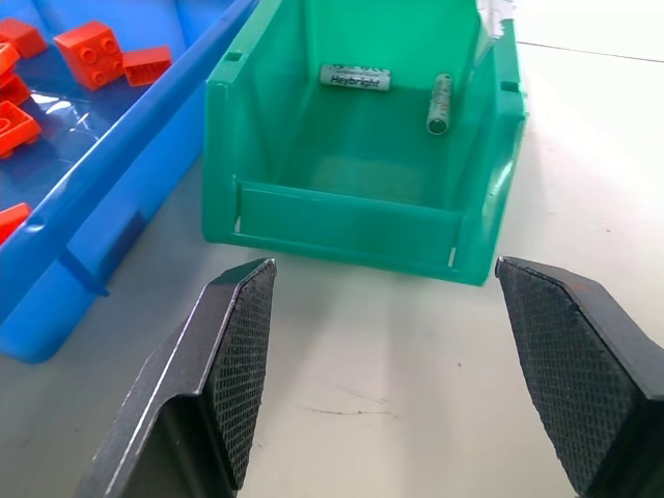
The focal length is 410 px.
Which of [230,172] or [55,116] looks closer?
[230,172]

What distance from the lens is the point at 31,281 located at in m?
0.13

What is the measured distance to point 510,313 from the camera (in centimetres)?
9.5

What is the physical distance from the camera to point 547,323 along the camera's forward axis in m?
0.08

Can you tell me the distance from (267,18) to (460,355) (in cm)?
17.3

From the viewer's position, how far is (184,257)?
0.20 metres

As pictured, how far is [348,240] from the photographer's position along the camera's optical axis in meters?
0.17

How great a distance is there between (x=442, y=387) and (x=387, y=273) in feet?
0.18

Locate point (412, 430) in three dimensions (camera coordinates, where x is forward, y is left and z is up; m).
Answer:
(0.152, -0.032, -0.068)

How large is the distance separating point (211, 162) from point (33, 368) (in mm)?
113

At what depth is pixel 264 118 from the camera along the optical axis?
194mm

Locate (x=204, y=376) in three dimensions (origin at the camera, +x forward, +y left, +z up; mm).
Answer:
(58, 17, -18)

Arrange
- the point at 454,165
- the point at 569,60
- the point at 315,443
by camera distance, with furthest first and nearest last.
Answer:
the point at 569,60
the point at 454,165
the point at 315,443

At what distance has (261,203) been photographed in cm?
17.1

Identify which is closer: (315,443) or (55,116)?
(315,443)

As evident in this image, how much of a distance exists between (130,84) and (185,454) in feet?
0.91

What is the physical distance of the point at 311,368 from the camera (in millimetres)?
165

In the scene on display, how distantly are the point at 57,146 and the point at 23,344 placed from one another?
0.455ft

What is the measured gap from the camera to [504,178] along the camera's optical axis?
15.2cm

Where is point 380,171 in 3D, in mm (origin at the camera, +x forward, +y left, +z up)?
(225, -29, 42)

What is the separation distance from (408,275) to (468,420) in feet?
0.21

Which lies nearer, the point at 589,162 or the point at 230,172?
the point at 230,172

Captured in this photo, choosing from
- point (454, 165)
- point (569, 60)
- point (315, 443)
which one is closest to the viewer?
point (315, 443)
